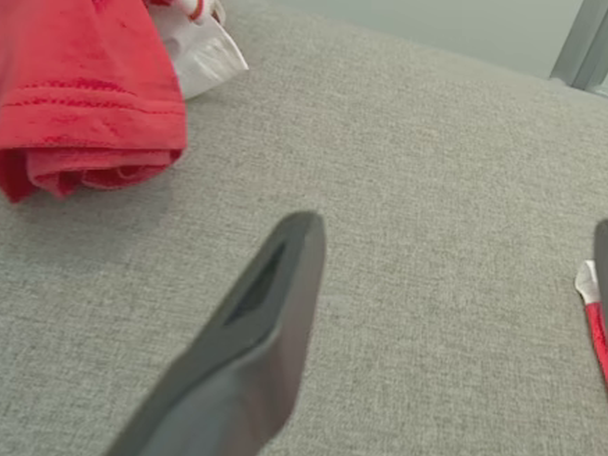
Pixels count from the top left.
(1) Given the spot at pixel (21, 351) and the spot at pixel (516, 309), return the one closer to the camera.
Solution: the spot at pixel (21, 351)
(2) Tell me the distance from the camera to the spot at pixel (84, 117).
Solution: 19.3cm
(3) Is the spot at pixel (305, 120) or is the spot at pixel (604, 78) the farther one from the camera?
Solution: the spot at pixel (604, 78)
